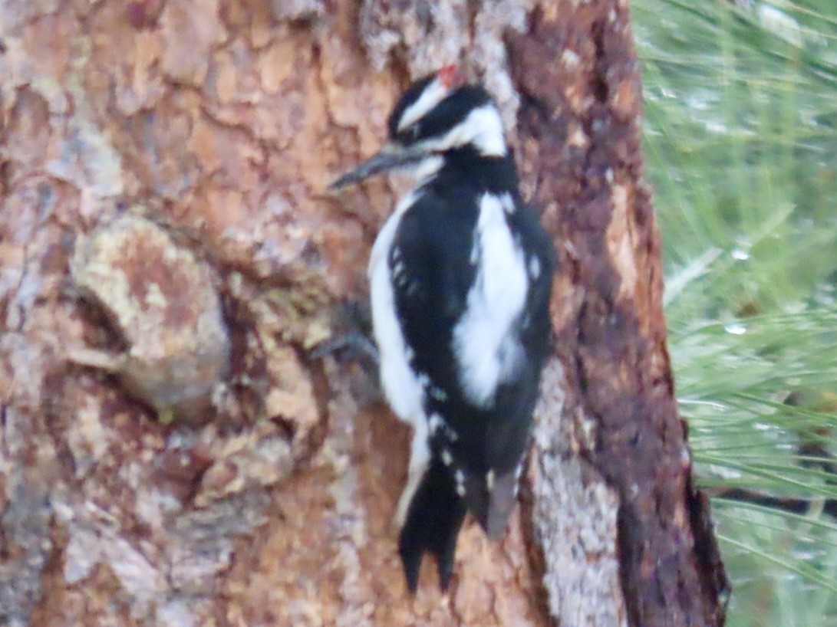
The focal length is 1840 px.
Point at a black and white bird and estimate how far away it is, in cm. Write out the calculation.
Pixel: (457, 313)
Endpoints: (444, 589), (453, 66)
Size in the image = √((453 - 444)² + (589 - 66)²) = 523 px
True size ≈ 20.5 cm
Depth = focal length × true size / size in the image = 1840 × 20.5 / 523 = 72.1 cm
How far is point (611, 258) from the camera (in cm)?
75.0
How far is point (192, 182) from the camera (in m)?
0.702
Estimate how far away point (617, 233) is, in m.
0.752
